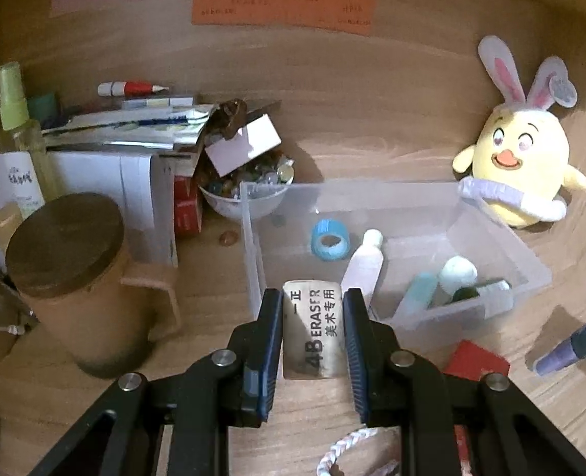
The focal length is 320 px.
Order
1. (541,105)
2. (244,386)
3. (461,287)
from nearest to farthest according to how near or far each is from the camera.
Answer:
(244,386) → (461,287) → (541,105)

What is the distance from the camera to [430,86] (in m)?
0.366

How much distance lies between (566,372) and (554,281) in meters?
0.146

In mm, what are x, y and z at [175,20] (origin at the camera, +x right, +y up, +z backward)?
(-130, 227, -259)

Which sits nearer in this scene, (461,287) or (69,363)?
(69,363)

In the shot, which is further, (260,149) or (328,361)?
(260,149)

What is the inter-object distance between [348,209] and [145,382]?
0.889 ft

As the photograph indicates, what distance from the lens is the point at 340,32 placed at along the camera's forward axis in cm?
30.6

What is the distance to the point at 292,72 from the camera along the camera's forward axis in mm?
329

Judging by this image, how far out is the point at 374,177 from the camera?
446 millimetres

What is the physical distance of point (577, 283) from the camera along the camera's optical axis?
30.8 cm

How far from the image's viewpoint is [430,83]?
364mm

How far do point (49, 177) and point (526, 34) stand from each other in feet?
2.043

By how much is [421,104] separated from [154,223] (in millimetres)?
367

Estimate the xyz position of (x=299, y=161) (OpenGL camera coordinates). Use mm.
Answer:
(8, 100, -405)

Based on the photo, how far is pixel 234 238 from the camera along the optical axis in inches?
13.23

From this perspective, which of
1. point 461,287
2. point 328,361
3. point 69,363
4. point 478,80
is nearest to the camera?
point 328,361

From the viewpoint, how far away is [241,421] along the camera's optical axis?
0.070 m

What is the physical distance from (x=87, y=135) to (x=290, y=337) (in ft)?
0.758

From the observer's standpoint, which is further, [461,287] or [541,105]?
[541,105]

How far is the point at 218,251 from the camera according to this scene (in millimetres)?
322

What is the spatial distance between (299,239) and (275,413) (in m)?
0.179

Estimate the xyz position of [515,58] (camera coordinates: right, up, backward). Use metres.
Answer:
(0.343, 0.277, -0.340)
